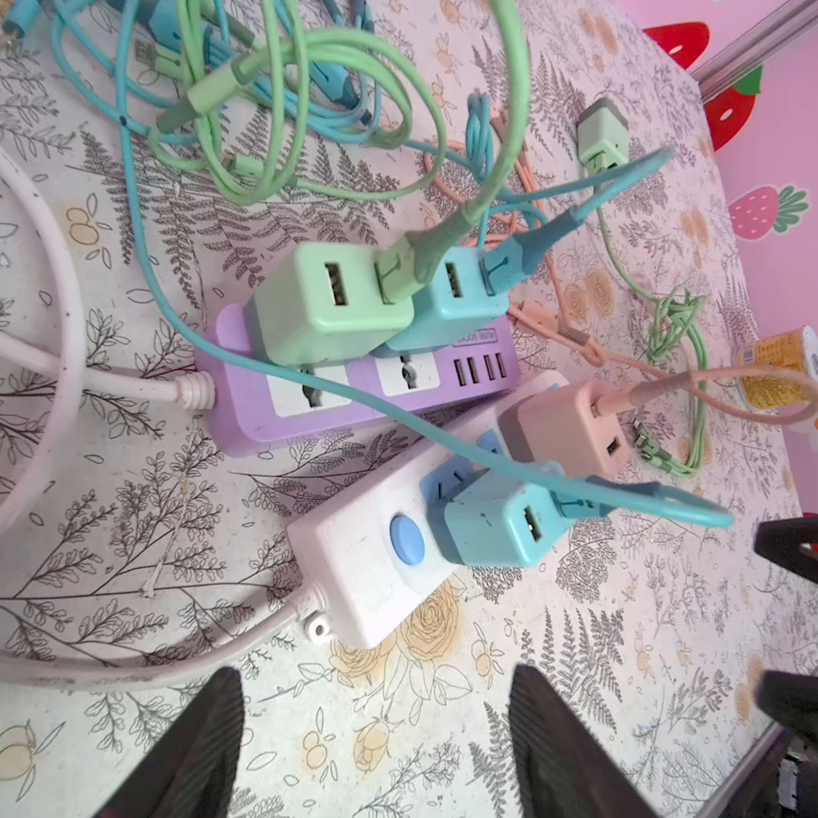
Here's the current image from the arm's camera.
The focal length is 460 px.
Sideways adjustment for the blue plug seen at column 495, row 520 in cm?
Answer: Right by 4.4 centimeters.
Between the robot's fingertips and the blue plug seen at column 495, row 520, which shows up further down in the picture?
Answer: The robot's fingertips.
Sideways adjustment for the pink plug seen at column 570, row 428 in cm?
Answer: Right by 8.7 centimeters.
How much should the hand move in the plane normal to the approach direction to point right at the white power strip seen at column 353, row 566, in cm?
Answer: Left by 0.8 centimeters; down by 3.3 centimeters.
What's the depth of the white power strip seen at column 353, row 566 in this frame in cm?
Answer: 17.3 centimeters.
